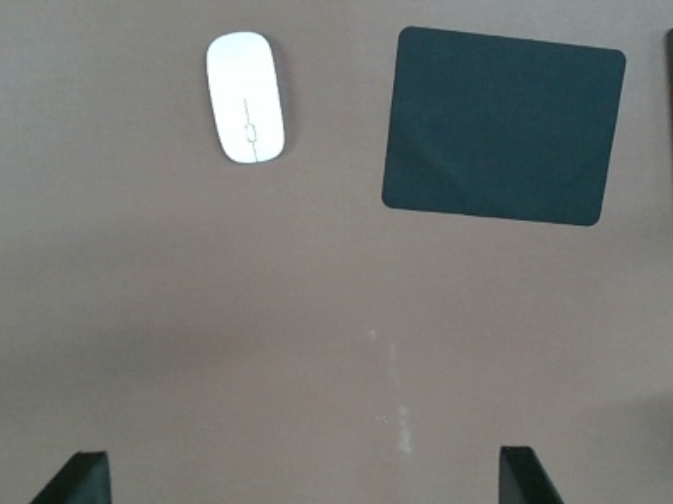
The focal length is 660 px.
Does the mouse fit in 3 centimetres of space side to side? no
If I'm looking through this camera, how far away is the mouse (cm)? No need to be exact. It's 58 centimetres away.
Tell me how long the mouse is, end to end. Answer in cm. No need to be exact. Maybe 11 centimetres.
